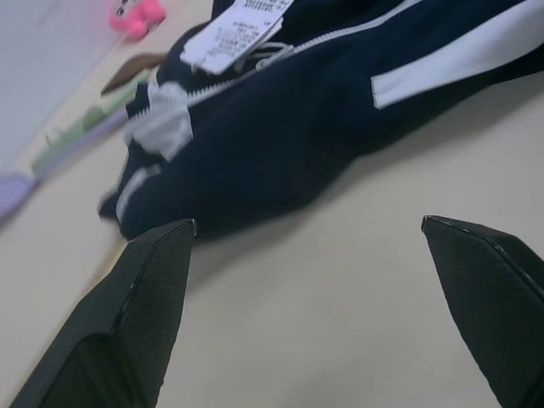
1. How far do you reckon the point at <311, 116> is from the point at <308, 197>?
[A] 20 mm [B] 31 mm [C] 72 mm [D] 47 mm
D
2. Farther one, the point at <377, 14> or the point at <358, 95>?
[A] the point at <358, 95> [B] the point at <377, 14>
B
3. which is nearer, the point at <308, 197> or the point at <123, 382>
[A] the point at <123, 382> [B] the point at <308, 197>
A
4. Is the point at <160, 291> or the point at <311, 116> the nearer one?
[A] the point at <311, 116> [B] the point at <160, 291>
B
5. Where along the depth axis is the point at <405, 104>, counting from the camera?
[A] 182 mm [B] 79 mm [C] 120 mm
A
